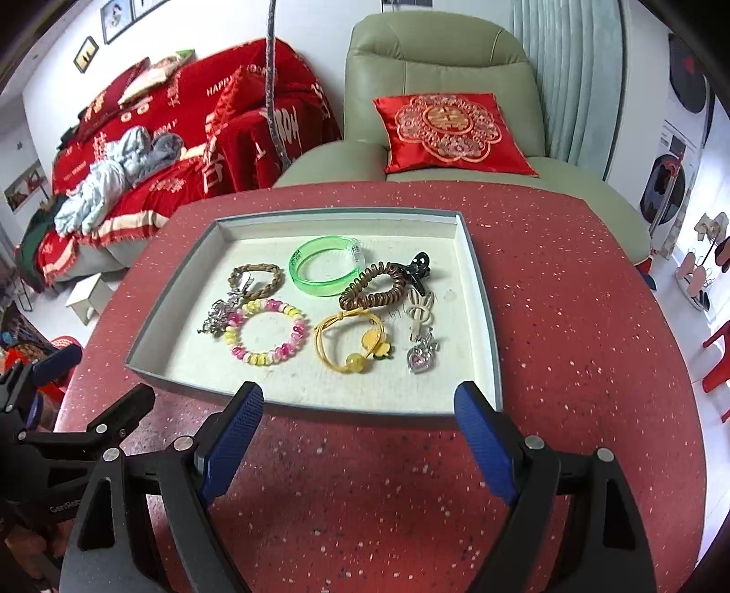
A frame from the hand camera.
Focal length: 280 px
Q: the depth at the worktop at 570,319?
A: 21.3 centimeters or so.
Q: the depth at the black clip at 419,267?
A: 24.2 centimeters or so.
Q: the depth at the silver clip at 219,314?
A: 23.4 centimeters or so.
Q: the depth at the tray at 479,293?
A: 20.3 centimeters or so.
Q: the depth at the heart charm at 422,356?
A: 20.1 centimeters or so.
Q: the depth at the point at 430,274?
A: 25.7 centimeters or so.
